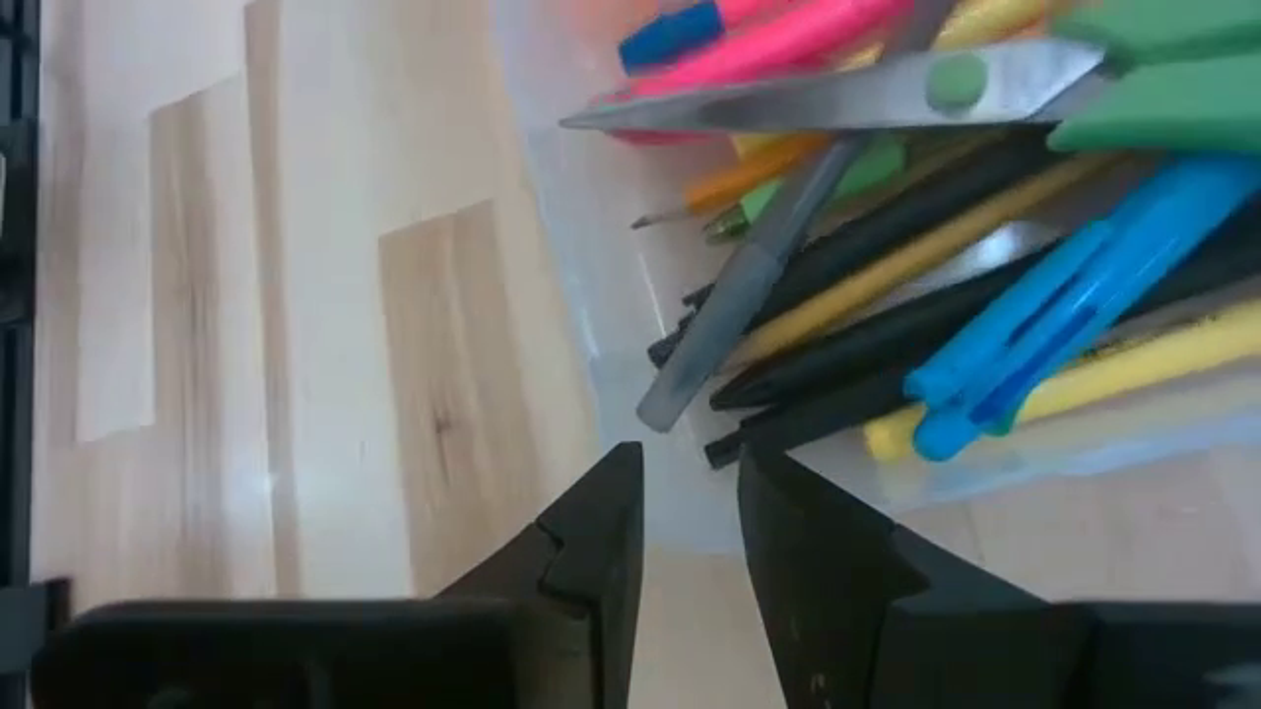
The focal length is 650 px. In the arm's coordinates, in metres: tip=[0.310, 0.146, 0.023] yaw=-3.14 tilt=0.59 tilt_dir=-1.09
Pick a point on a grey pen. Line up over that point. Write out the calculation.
Grey pen: at (777, 235)
Spot straight below the gripper: (729, 468)
Gap right in the image ≈ 0.014 m
Gap up in the image ≈ 0.045 m
Image right, in the arm's axes = (cos(yaw), sin(yaw)) = (cos(-3.14), sin(-3.14)) = (-1.000, -0.002)
Image up, in the arm's axes = (-sin(yaw), cos(yaw)) = (0.002, -1.000)
Move = gap right × image right + gap up × image up = 0.014 × (-1.000, -0.002) + 0.045 × (0.002, -1.000) = (-0.014, -0.045) m
Target = tip + move = (0.310, 0.146) + (-0.014, -0.045) = (0.296, 0.101) m
Distance to move = √((-0.014)² + (-0.045)²) = 0.047 m
Lined up before the move (within 0.02 m)? 0.047 ≥ 0.02, so no
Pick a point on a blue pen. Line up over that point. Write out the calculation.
Blue pen: at (1157, 243)
Spot straight below the gripper: (729, 468)
Gap right in the image ≈ 0.071 m
Gap up in the image ≈ 0.034 m
Image right, in the arm's axes = (cos(yaw), sin(yaw)) = (cos(-3.14), sin(-3.14)) = (-1.000, -0.002)
Image up, in the arm's axes = (-sin(yaw), cos(yaw)) = (0.002, -1.000)
Move = gap right × image right + gap up × image up = 0.071 × (-1.000, -0.002) + 0.034 × (0.002, -1.000) = (-0.071, -0.034) m
Target = tip + move = (0.310, 0.146) + (-0.071, -0.034) = (0.239, 0.112) m
Distance to move = √((-0.071)² + (-0.034)²) = 0.079 m
Lined up before the move (within 0.02 m)? 0.079 ≥ 0.02, so no
